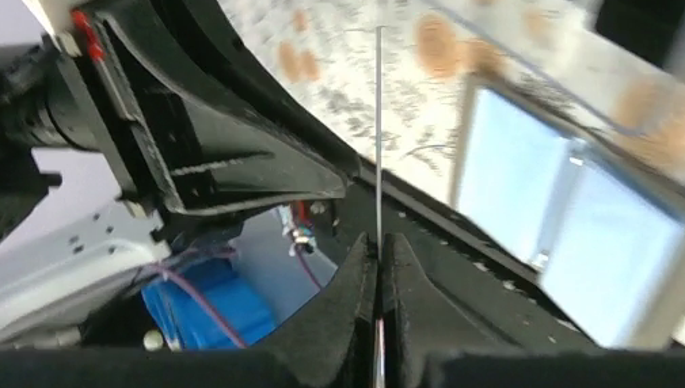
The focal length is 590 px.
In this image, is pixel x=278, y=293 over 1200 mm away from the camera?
No.

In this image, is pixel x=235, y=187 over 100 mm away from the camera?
Yes.

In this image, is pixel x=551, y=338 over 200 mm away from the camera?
Yes.

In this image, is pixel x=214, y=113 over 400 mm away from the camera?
No.

